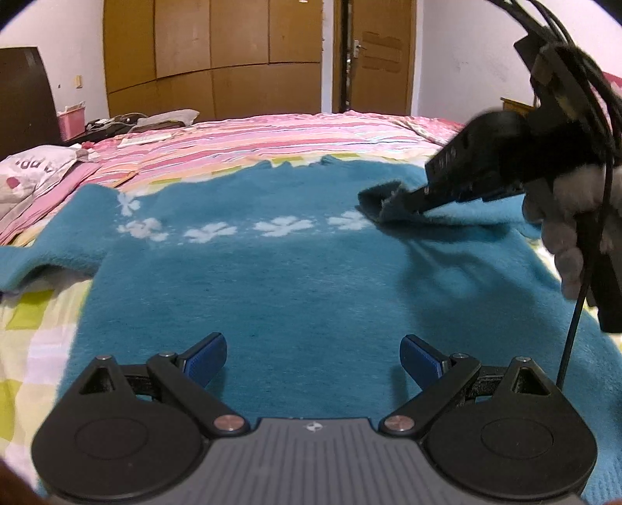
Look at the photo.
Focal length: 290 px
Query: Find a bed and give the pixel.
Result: (272, 132)
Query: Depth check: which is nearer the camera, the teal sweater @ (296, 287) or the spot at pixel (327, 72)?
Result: the teal sweater @ (296, 287)
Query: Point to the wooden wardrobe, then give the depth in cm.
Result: (214, 54), 157.9 centimetres
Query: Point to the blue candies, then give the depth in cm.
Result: not in frame
